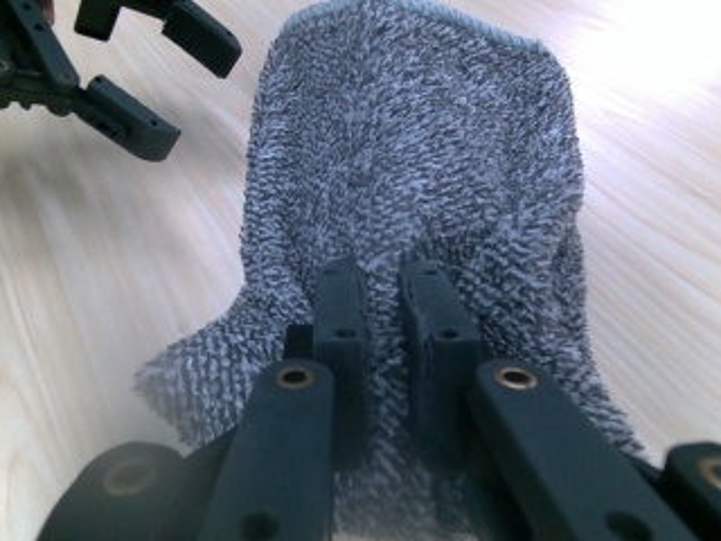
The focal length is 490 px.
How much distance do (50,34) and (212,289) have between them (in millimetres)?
127

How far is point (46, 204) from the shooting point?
26.9cm

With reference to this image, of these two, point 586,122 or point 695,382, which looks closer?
point 695,382

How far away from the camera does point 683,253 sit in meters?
0.239

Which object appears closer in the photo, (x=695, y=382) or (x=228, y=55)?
(x=695, y=382)

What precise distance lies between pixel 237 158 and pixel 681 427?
250 millimetres

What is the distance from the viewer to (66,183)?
0.278 meters

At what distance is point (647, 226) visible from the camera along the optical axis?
0.249 meters

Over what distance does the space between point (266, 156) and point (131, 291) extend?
0.134 meters

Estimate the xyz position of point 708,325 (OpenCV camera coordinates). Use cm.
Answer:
(15.0, 2.4, 21.8)

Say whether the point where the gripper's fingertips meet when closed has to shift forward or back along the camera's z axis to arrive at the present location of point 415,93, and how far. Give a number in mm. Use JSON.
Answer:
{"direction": "forward", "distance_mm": 32}

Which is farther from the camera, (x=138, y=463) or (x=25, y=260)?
(x=25, y=260)

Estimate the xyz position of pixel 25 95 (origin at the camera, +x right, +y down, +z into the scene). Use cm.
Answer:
(-13.5, -7.1, 19.0)

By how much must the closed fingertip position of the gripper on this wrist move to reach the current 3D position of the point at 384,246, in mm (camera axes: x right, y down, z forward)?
(3, -12, 4)

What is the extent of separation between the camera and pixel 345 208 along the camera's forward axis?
129mm

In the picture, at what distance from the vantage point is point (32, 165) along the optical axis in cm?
28.9

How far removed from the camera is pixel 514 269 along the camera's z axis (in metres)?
0.103

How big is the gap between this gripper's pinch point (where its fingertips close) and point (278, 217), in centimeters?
3.6

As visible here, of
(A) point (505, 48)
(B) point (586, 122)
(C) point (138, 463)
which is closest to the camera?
(C) point (138, 463)

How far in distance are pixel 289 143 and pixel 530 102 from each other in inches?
2.79

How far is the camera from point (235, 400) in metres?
0.097

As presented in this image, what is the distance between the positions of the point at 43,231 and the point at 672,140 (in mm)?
353

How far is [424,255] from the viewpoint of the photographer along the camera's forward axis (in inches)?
4.50

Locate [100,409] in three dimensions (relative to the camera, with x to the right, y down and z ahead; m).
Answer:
(-0.110, 0.059, 0.201)

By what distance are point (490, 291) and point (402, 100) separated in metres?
0.071

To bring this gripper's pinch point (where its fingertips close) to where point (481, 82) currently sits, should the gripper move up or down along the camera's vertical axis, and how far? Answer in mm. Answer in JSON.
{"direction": "up", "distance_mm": 63}

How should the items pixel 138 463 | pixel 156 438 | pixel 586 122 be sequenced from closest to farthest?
pixel 138 463
pixel 156 438
pixel 586 122
